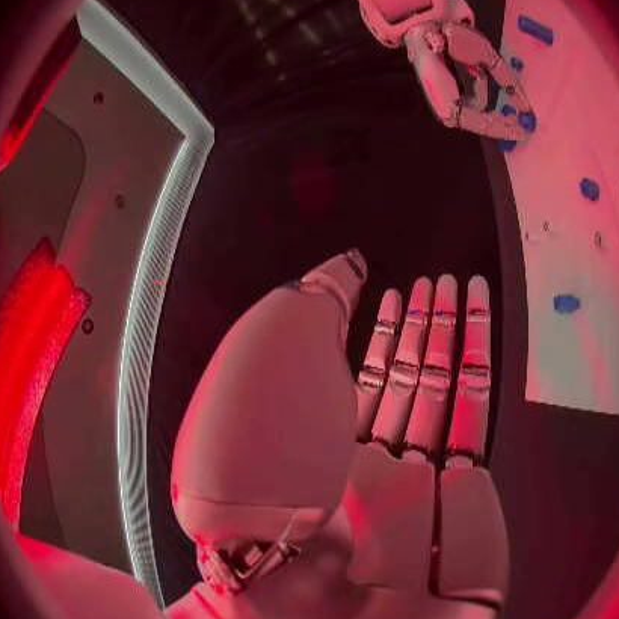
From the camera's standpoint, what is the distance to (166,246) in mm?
1343

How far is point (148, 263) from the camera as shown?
1259 millimetres

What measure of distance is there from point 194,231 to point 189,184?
0.441 m

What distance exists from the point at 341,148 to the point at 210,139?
4.540 ft

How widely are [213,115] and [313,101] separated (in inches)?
40.42

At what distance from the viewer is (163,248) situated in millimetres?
1329

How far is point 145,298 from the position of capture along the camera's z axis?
124.5cm

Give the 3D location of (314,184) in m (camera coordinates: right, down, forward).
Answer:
(0.018, -0.448, 0.857)

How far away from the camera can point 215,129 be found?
5.021 feet

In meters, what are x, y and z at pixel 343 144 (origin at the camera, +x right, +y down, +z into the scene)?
(0.149, -0.626, 0.839)

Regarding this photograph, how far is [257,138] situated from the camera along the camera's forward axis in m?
1.196

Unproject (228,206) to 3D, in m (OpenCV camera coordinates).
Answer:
(-0.497, -0.506, 1.145)

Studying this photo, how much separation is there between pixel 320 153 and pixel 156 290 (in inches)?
53.31

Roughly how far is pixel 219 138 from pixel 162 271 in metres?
1.060

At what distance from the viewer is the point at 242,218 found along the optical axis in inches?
41.20

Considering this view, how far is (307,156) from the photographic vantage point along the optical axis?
929mm

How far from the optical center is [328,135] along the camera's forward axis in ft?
2.954
